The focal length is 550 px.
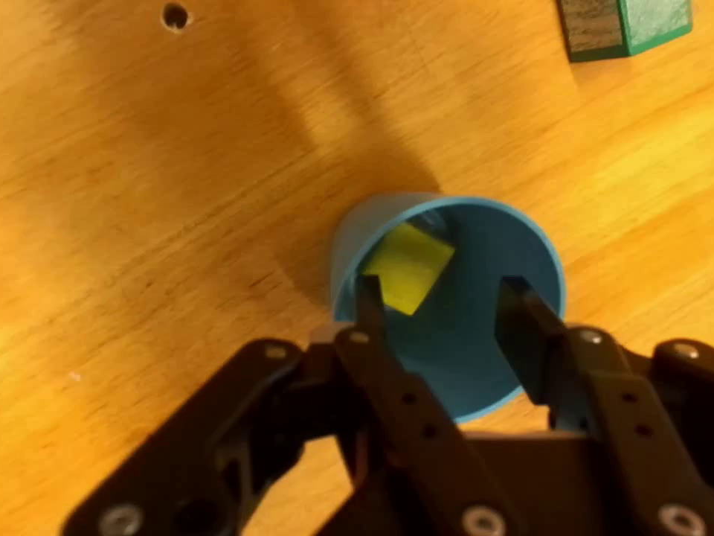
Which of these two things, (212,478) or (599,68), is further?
(599,68)

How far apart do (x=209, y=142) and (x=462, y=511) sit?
202 mm

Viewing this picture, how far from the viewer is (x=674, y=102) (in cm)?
26.8

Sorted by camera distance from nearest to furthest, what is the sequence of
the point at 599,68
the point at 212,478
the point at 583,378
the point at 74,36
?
the point at 212,478 → the point at 583,378 → the point at 74,36 → the point at 599,68

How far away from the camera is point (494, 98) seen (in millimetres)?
253

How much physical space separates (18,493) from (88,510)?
0.234m

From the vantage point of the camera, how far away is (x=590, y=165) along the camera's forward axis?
27.0 cm

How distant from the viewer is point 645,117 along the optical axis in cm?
26.8

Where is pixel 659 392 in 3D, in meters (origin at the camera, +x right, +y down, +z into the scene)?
(0.066, 0.027, 0.119)

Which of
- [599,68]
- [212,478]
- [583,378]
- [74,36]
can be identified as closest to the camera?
[212,478]

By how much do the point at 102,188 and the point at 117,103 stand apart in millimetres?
36

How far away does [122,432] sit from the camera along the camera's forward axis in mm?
263

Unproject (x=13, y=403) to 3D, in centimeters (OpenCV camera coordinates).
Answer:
(-15.9, 6.3, 25.1)

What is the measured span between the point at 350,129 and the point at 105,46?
10.6cm

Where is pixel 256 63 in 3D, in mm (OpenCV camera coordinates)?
(-43, -87, 232)

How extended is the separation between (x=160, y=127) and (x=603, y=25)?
194 mm

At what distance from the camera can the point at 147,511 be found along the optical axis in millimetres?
78

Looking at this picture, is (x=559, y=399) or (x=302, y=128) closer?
(x=559, y=399)

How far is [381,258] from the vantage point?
22.4 cm

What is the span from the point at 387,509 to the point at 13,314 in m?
0.225

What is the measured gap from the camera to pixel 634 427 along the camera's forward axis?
0.302 feet

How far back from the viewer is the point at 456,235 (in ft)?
0.822
